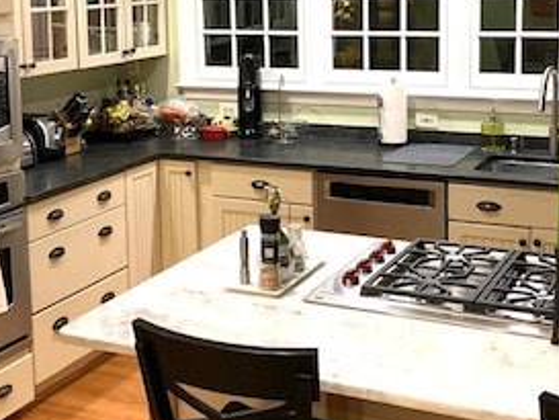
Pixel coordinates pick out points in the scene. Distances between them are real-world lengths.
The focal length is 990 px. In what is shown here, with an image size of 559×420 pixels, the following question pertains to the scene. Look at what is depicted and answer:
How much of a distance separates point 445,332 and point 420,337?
6 centimetres

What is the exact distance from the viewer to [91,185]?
4.23 metres

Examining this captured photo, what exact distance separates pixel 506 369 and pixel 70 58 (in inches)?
117

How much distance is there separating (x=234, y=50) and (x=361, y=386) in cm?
344

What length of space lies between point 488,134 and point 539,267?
2048 mm

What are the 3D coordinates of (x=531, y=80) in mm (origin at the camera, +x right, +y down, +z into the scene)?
(1173, -601, 4548)

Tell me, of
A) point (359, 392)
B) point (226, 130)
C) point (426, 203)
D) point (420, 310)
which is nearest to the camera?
point (359, 392)

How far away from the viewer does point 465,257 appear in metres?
2.76

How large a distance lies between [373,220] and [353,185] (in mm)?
175

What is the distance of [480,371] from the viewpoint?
80.9 inches

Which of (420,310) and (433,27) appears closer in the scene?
(420,310)

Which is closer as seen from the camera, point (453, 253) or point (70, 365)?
point (453, 253)

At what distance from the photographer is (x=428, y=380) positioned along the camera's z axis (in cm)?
203

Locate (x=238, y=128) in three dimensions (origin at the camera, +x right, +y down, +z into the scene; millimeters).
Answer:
(-210, -423, 5062)

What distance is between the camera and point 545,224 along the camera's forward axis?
13.1ft

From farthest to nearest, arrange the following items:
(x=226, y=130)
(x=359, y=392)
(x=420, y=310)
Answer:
(x=226, y=130), (x=420, y=310), (x=359, y=392)

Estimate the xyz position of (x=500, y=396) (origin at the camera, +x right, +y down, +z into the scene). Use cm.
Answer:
(43, 36, 194)

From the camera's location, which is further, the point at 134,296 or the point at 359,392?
the point at 134,296

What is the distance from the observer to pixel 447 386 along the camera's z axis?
6.55 ft

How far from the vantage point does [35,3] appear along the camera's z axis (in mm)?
4205

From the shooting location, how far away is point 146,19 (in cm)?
510

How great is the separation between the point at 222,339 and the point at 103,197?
2.18m

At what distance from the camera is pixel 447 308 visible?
240 centimetres
